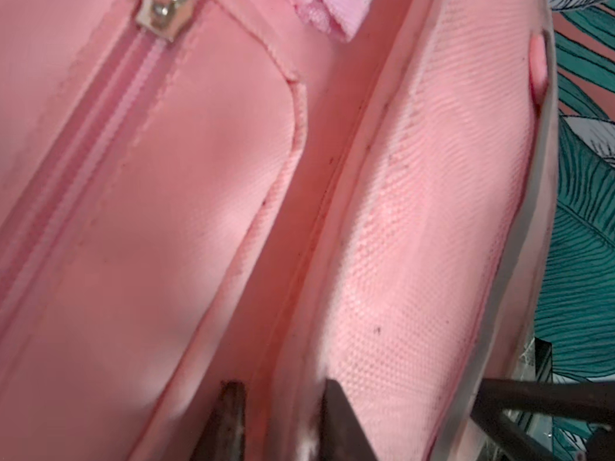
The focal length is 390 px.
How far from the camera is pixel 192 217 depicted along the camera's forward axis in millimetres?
76

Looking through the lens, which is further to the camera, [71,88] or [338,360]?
[338,360]

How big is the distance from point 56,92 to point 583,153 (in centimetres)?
69.1

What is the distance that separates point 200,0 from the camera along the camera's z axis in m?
0.067

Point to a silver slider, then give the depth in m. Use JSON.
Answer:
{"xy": [163, 5], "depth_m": 0.061}

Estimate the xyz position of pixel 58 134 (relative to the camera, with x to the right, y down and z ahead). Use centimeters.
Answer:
(-4.0, -1.4, 5.8)

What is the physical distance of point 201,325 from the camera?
8.2cm

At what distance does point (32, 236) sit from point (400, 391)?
0.104 metres

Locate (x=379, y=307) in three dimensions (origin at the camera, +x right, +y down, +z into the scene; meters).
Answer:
(0.018, 0.018, 0.105)

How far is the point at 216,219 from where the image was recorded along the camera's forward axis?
0.260 feet

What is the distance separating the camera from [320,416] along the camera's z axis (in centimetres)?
9.2

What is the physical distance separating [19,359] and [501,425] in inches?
7.06

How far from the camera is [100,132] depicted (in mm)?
61

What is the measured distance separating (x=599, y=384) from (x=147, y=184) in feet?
0.622

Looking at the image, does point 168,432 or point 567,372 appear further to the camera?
point 567,372

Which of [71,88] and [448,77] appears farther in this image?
[448,77]

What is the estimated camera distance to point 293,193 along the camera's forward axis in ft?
0.302

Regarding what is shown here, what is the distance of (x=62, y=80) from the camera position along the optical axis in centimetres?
5.7
